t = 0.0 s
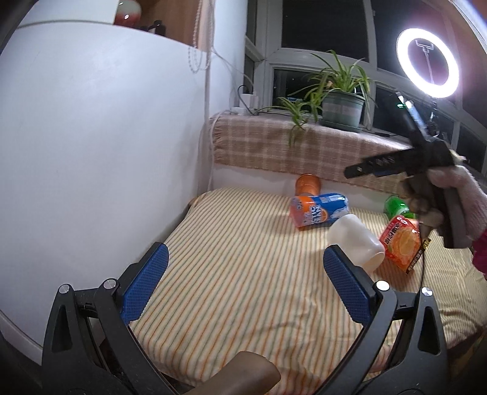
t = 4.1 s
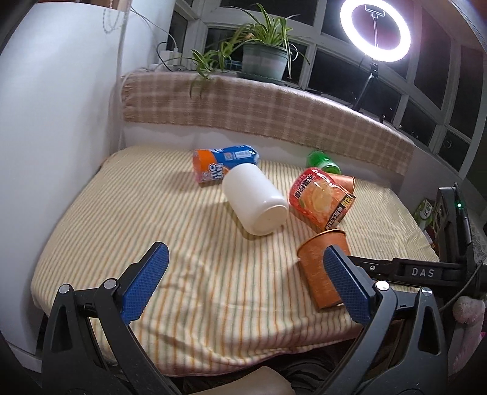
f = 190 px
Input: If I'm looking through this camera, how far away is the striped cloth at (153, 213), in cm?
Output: approximately 27.1 centimetres
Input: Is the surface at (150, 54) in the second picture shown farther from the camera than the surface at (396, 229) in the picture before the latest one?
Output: yes
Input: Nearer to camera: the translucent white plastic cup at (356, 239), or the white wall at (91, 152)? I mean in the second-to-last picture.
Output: the white wall
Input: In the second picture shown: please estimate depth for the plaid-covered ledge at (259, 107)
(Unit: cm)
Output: approximately 41.7 centimetres
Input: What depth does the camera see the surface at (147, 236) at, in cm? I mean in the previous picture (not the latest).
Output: approximately 35.0 centimetres
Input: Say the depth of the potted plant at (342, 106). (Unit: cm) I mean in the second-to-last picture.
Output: approximately 45.5 centimetres
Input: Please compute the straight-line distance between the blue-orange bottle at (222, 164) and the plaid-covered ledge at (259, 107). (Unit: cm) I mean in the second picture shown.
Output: approximately 18.8 centimetres
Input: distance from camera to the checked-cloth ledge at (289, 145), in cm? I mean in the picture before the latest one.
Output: approximately 45.9 centimetres
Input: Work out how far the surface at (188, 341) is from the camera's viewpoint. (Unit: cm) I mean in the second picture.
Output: approximately 13.9 centimetres
